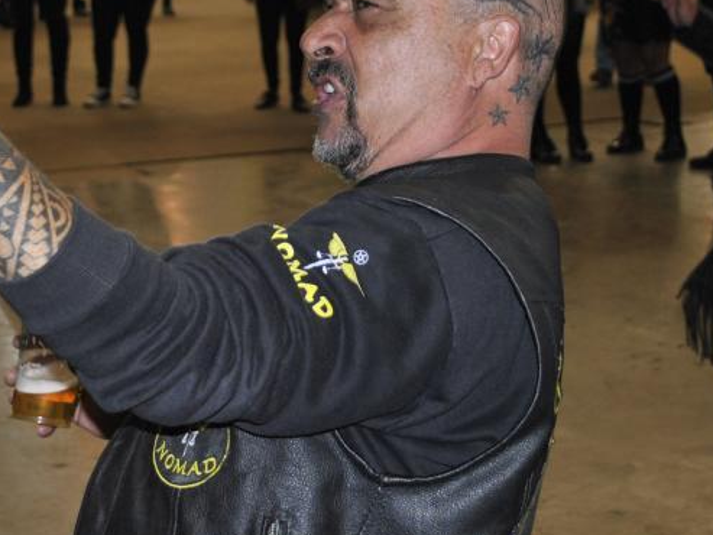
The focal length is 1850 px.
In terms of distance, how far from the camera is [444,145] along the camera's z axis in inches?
76.7

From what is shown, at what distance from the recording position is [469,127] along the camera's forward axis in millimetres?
1960

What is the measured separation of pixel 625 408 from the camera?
19.1 ft

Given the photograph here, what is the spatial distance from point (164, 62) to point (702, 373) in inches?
329

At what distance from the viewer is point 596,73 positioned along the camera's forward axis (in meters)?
12.7

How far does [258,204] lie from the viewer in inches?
344

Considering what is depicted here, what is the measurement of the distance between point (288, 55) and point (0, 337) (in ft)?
18.9

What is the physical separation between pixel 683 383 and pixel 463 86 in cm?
427

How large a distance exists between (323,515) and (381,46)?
49 centimetres

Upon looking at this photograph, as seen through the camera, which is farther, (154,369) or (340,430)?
(340,430)

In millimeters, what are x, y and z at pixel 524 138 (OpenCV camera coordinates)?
(182, -141, 2013)

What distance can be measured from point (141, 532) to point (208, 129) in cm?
905

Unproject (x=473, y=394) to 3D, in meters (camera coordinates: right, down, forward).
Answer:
(0.11, 0.12, 1.80)

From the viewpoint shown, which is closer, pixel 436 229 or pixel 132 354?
pixel 132 354

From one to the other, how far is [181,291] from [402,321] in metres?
0.24

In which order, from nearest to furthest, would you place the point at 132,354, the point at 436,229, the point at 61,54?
the point at 132,354 → the point at 436,229 → the point at 61,54

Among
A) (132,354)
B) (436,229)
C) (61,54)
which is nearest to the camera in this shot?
(132,354)

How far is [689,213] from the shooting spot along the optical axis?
8.62 meters

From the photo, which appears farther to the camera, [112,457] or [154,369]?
[112,457]

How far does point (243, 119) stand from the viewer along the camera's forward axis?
1122 centimetres

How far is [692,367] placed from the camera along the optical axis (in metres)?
6.24

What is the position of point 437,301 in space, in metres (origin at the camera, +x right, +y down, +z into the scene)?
(0.07, 0.03, 1.72)

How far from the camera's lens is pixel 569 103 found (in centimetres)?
978
